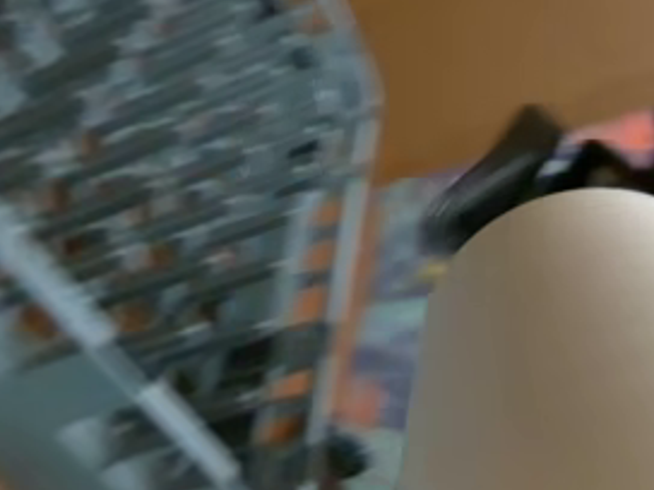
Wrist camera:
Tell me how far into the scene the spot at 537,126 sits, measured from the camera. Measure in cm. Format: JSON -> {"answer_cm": 28.9}
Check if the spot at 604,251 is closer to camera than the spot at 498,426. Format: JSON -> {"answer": false}
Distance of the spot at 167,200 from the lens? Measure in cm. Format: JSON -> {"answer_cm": 53.6}
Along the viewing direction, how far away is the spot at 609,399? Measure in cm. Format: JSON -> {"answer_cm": 7.9}
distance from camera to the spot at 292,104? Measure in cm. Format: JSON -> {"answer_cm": 68.9}
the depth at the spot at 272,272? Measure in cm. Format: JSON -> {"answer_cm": 54.9}
